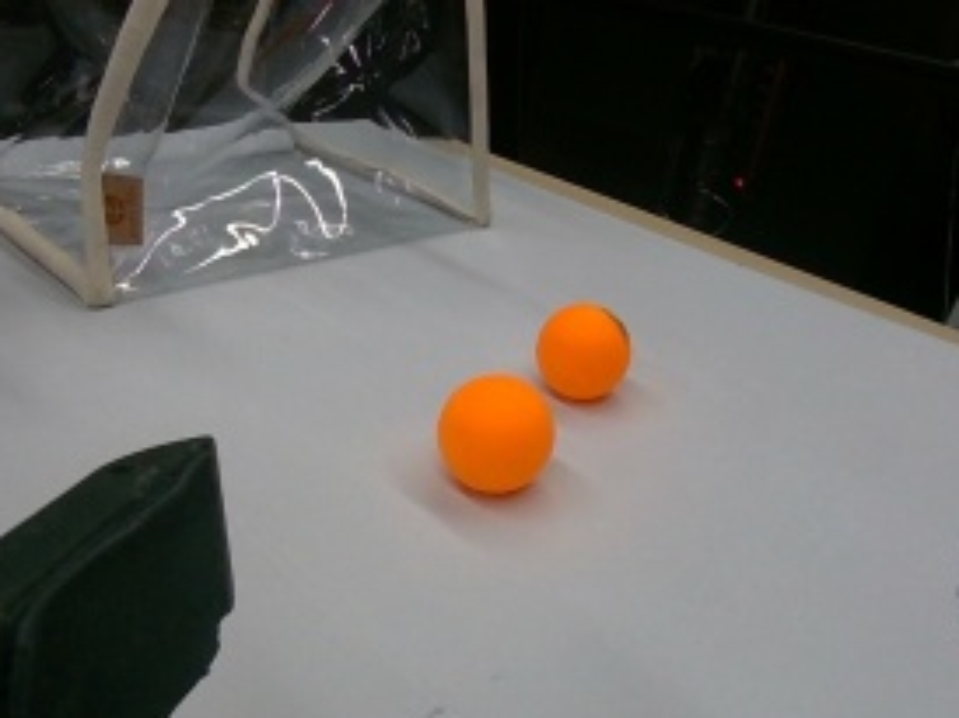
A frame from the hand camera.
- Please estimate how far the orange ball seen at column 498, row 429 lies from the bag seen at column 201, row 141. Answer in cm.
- Looks like 24.7 centimetres.
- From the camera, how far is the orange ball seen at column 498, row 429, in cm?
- That's 24.6 centimetres.
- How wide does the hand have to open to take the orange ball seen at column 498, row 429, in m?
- Approximately 0.038 metres.
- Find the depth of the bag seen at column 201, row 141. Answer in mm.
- Maybe 377 millimetres.
